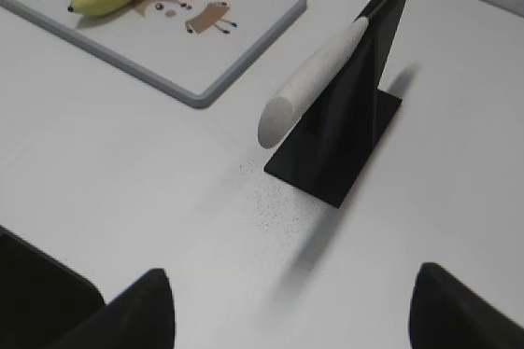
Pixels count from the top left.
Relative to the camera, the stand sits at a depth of 42 cm.
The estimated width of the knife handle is 2 cm.
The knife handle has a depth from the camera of 28 cm.
